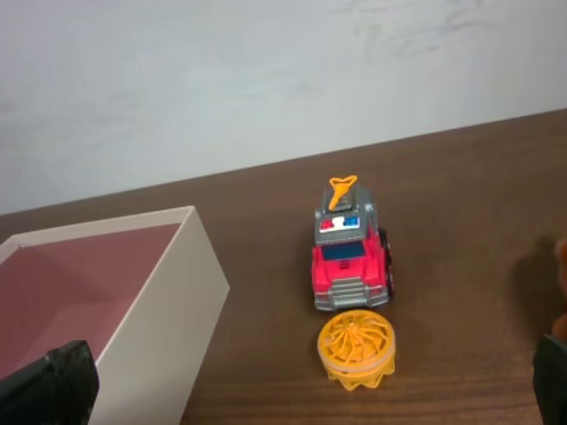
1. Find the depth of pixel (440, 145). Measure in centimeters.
About 55.6cm.
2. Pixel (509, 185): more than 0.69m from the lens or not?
No.
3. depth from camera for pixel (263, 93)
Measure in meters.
About 0.597m.
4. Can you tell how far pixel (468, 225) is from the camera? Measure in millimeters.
About 399mm.
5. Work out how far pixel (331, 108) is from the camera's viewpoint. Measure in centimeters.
About 59.5cm.
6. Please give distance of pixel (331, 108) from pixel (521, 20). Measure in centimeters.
About 25.6cm.
